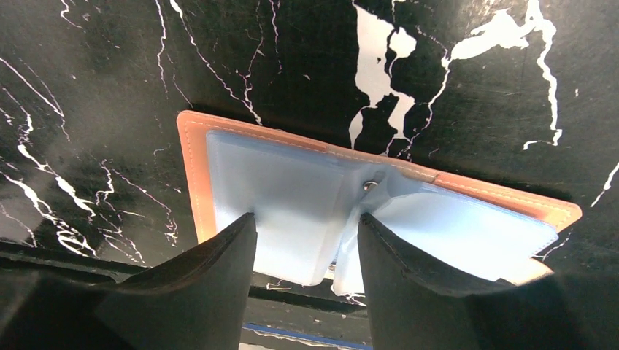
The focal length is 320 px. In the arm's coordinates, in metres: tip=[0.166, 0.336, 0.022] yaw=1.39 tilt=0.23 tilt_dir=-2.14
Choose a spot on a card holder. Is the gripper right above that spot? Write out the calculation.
Card holder: pixel (271, 173)
Spot straight below the gripper: (306, 218)
Error right in the picture ≈ -0.013 m
Error up in the picture ≈ 0.028 m
Picture right, in the arm's axes = (cos(yaw), sin(yaw)) = (cos(1.39), sin(1.39)) = (0.180, 0.984)
Picture up, in the arm's axes = (-sin(yaw), cos(yaw)) = (-0.984, 0.180)
Move = error right × picture right + error up × picture up = -0.013 × (0.180, 0.984) + 0.028 × (-0.984, 0.180) = (-0.030, -0.008) m
New position = tip + move = (0.166, 0.336) + (-0.030, -0.008) = (0.136, 0.328) m
Length of the move = √((-0.030)² + (-0.008)²) = 0.031 m
Lined up (within 0.02 m)? 0.031 ≥ 0.02, so no
